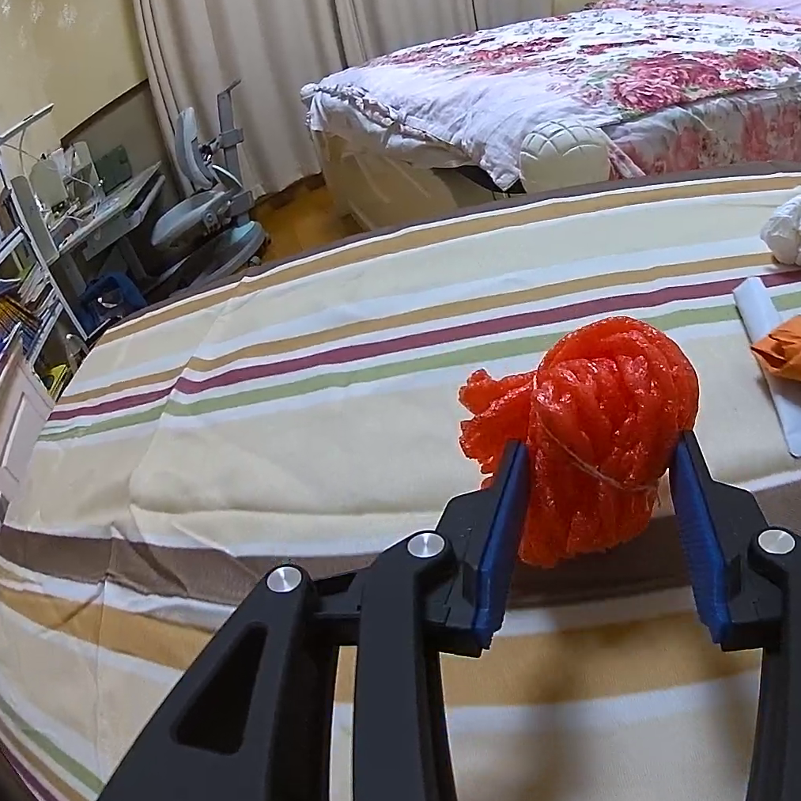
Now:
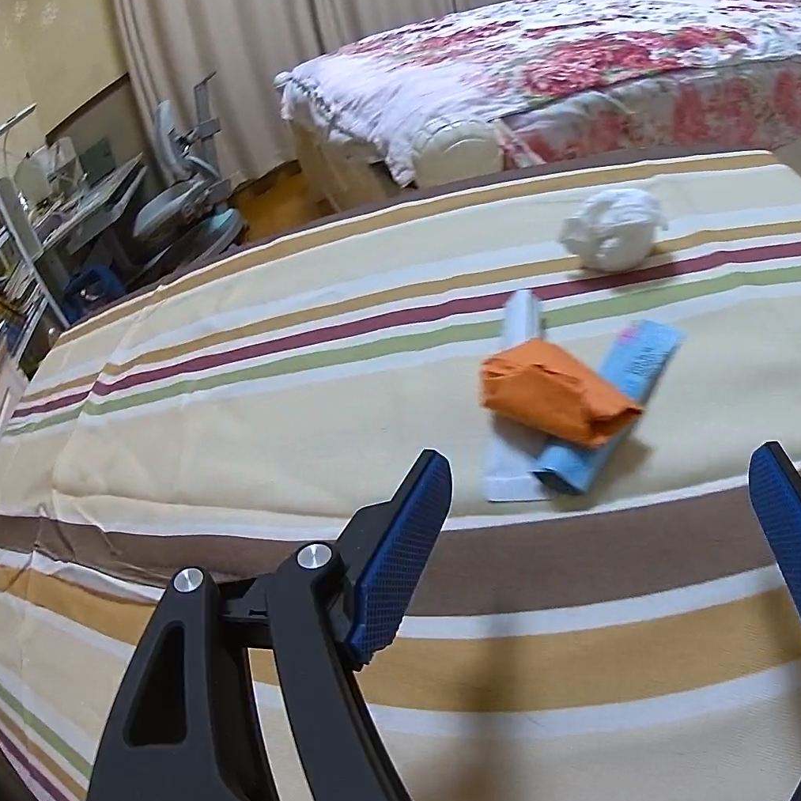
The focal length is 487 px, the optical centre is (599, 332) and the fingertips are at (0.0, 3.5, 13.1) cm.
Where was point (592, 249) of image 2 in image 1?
[794, 245]
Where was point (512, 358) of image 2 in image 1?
[795, 329]
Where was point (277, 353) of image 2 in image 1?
[464, 340]
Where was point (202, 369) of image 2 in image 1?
[350, 360]
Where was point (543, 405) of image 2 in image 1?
out of view
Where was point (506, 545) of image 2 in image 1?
out of view
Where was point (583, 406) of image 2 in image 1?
out of view
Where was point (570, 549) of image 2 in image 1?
out of view
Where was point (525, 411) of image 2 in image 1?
out of view
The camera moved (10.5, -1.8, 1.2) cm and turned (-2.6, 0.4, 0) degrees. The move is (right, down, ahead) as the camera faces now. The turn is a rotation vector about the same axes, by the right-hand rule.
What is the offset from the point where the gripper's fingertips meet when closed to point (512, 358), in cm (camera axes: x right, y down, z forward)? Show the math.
In image 1: (795, 329)
Lens distortion: small
With the camera's turn undone = (795, 329) rotated by (2.6, -0.4, 0) degrees = (791, 307)
Shift in x = 791 − 512 = 279 px
Pixels from centre = 791 − 599 = 192 px
Depth = (focal length × move right − pixels from centre × move ahead) / shift = (487 × 10.5 − 192 × 1.2) / 279 = (5113.5 − 230.4) / 279 = 4883.1 / 279 = 17.5 cm
Right of the camera = (x − centre x) × depth / focal length = (512 − 599) × 17.5 / 487 = -3.1 cm
Down from the camera = (y − centre y) × depth / focal length = (358 − 332) × 17.5 / 487 = 0.9 cm
From the fingertips = (right, down, depth) − fingertips = (-3.1, 0.9, 17.5) − (0.0, 3.5, 13.1) = (-3.1, -2.6, 4.4) cm
Would the fingertips close on that exact spot? no
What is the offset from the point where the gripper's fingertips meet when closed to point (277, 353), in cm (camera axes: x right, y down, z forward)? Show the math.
In image 1: (464, 340)
Lens distortion: too large to triangulate
Depth ≈ 21.8 cm
Right of the camera ≈ -17.2 cm
Down from the camera ≈ 1.1 cm
From the fingertips = (right, down, depth) − fingertips = (-17.2, 1.1, 21.8) − (0.0, 3.5, 13.1) = (-17.2, -2.4, 8.7) cm
Would the fingertips close on that exact spot? no
